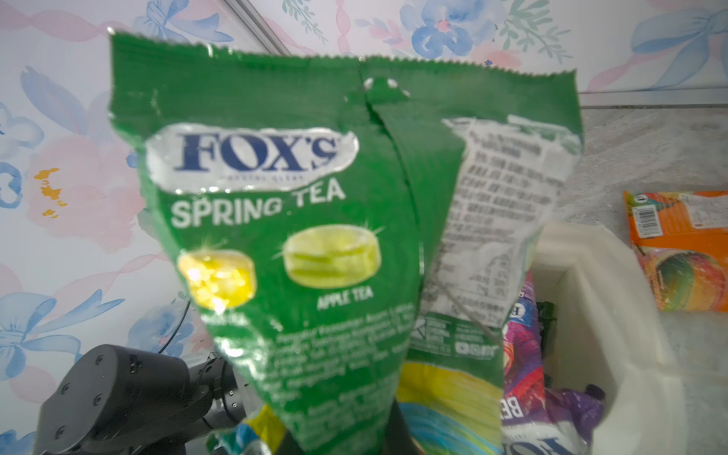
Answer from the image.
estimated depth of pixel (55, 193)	41 cm
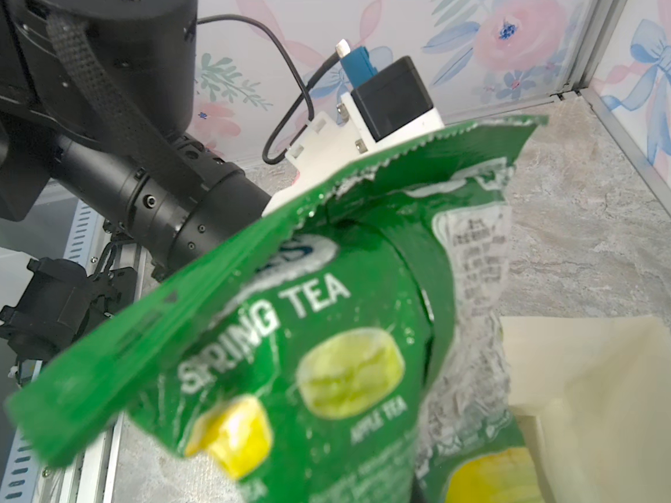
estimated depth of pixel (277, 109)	63 cm
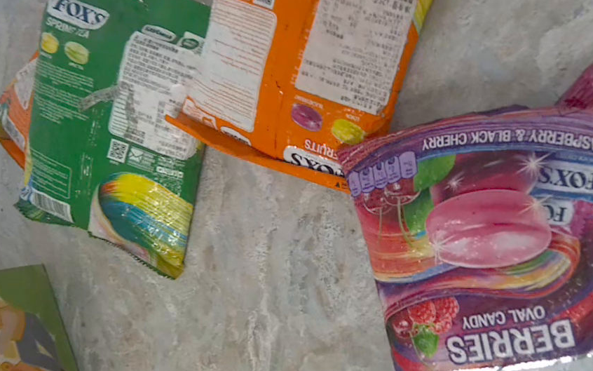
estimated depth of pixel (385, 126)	25 cm
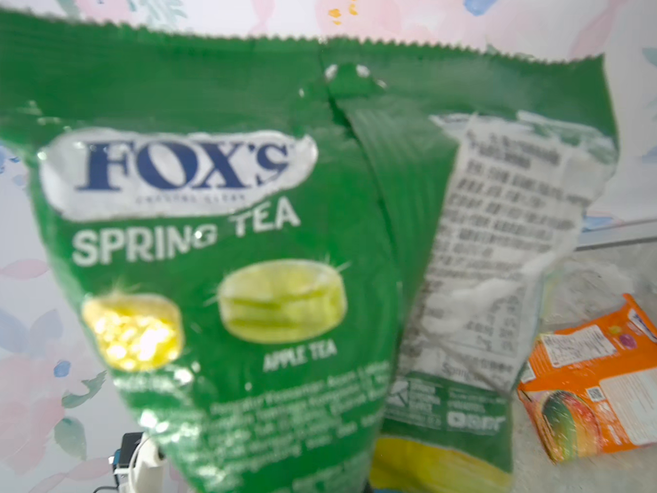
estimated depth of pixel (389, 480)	8 cm
